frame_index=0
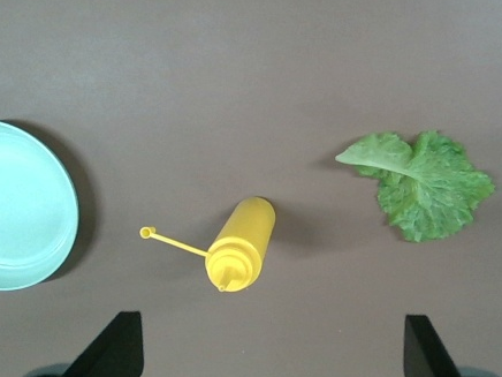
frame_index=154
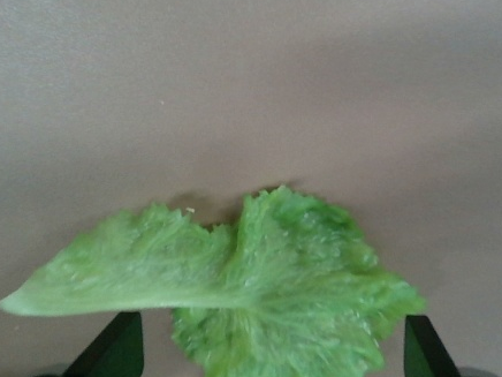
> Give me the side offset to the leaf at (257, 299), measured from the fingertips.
It's 1.1 cm to the left.
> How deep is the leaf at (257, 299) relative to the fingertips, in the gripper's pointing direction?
Roughly 3.3 cm ahead of the tips.
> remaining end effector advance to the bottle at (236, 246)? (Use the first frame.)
Estimated 20.7 cm.
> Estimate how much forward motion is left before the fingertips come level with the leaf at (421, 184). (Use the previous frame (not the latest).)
Something like 31.2 cm.
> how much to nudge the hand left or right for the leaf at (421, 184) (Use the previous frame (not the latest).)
My estimate is 13.7 cm to the right.
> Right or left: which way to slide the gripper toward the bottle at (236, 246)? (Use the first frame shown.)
Left, I think.
